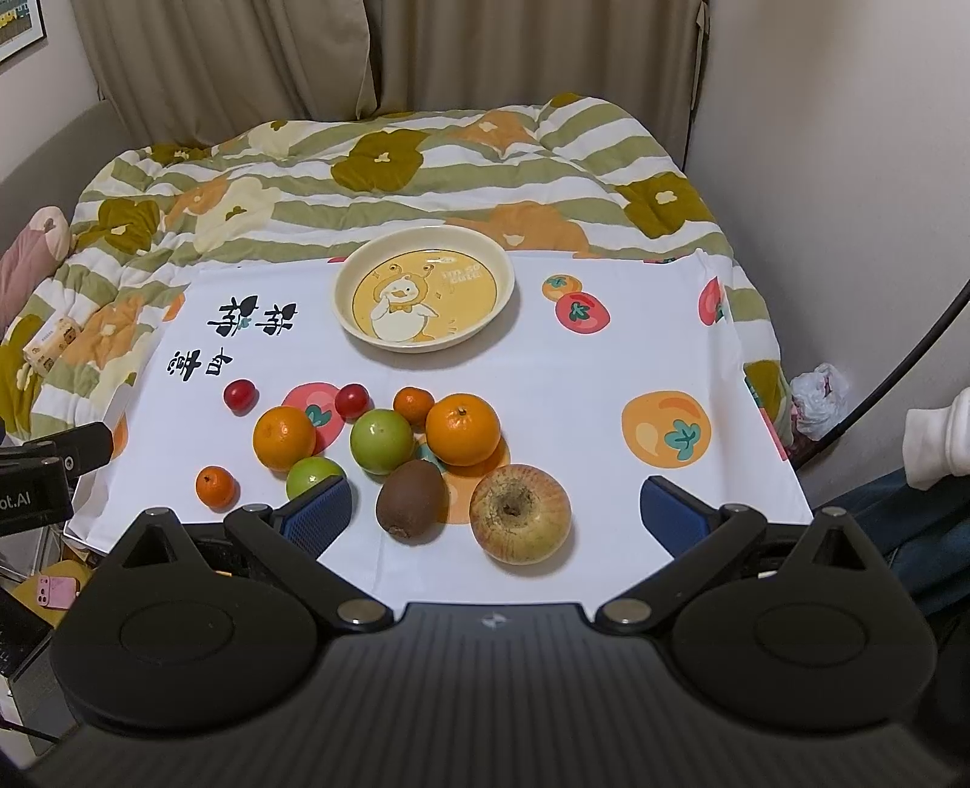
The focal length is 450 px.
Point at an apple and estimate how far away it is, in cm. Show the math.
Pixel: (382, 439)
Endpoints: (363, 415), (398, 465)
Size in the image = √((398 − 363)² + (465 − 415)²) = 61 px
True size ≈ 4.9 cm
Depth = focal length × true size ÷ size in the image = 450 × 4.9 ÷ 61 = 36.1 cm
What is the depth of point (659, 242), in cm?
82.2
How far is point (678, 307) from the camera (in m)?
0.488
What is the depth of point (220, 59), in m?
1.029
